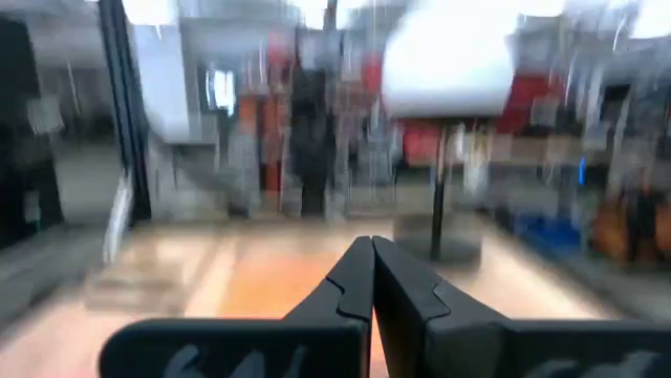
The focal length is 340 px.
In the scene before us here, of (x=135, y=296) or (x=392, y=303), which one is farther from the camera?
(x=135, y=296)

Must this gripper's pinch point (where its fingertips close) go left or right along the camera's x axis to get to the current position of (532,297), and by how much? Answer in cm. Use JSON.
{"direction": "right", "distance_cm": 25.7}

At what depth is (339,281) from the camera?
72 millimetres

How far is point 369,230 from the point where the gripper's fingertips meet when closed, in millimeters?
613

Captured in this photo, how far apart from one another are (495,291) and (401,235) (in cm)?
18.9

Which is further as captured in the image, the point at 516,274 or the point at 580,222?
the point at 580,222

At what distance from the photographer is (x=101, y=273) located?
1.760 ft

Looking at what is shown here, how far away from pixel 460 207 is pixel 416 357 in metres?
0.823

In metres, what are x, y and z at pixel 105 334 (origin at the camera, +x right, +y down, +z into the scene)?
(-0.273, 0.169, 0.393)

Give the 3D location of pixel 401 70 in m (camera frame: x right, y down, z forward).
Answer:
(0.095, -0.178, 0.500)

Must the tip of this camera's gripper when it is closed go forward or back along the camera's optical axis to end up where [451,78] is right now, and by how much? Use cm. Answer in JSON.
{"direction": "forward", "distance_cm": 35.2}

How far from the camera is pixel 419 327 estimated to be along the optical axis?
59 mm

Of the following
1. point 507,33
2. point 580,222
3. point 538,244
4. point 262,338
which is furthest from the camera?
point 580,222

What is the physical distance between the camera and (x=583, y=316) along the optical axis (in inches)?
16.31

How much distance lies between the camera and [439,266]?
53.0cm

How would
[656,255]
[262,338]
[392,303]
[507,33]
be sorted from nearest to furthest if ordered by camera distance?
[262,338], [392,303], [507,33], [656,255]

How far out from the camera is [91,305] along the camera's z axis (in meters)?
0.450

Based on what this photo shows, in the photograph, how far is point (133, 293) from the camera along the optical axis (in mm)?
478

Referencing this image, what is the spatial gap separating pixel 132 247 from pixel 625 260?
3.044 metres

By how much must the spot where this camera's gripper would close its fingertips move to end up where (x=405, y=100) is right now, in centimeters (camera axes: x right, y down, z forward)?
(9.2, -15.5, 39.8)

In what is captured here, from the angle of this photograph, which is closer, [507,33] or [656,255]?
[507,33]

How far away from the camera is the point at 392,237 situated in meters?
0.677

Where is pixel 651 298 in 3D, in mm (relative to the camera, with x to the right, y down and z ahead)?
(1871, 641, 1988)

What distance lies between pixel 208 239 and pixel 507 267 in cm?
55.1

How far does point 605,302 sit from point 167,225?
80.0cm

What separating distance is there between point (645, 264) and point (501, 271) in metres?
2.659

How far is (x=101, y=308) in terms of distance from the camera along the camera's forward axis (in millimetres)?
445
